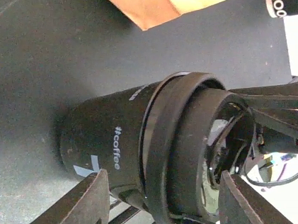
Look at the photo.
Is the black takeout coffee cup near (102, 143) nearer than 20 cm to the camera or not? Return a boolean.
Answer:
True
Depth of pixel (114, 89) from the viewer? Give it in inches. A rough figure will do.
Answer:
10 in, roughly.
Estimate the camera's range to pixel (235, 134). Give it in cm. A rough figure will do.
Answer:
I'd estimate 17 cm.
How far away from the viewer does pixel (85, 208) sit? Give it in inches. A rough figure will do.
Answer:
Close to 3 in.
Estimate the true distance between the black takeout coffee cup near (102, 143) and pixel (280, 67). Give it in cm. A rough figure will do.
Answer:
About 54 cm, straight-line.
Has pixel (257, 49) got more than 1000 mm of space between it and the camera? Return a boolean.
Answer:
False
